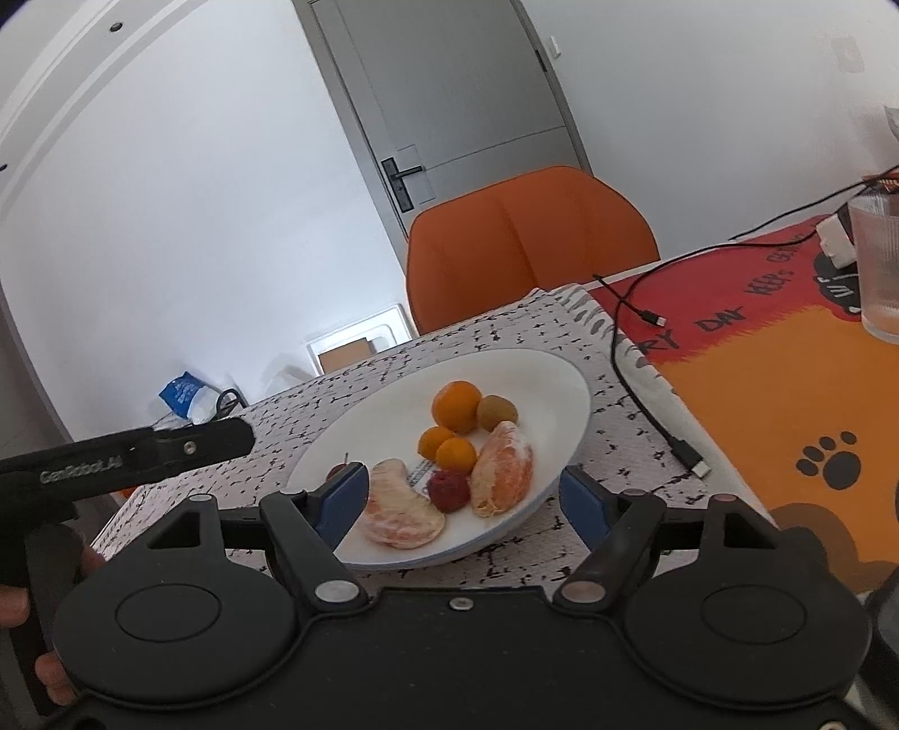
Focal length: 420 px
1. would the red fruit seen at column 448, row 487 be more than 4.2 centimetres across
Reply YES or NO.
NO
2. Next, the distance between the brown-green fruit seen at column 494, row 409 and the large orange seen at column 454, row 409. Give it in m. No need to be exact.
0.03
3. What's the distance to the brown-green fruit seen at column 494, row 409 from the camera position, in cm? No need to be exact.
28
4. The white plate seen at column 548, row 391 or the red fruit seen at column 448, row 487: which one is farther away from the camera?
white plate
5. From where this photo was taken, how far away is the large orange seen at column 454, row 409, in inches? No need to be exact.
11
